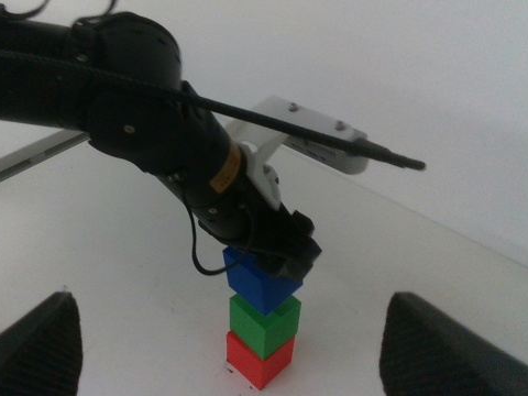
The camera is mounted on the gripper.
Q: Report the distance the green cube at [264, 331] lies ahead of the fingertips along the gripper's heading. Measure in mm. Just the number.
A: 286
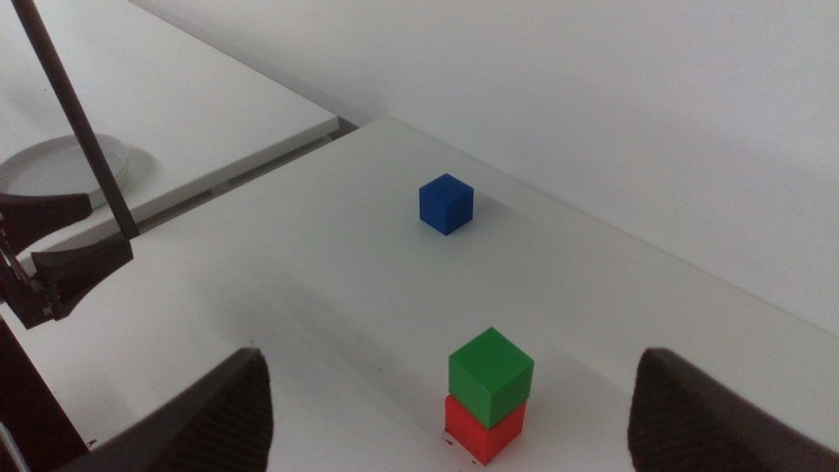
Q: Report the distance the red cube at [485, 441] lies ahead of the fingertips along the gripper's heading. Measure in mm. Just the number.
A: 312
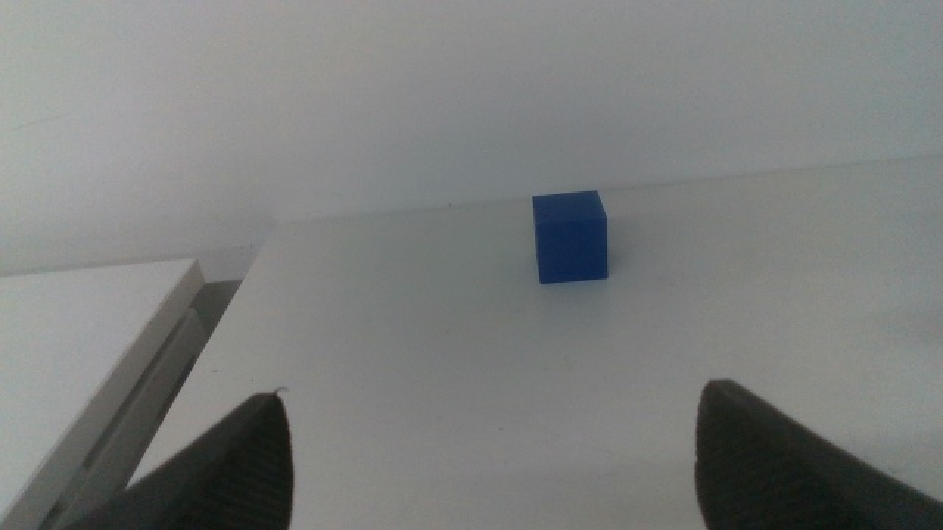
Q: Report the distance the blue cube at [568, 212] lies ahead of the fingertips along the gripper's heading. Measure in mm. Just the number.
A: 371
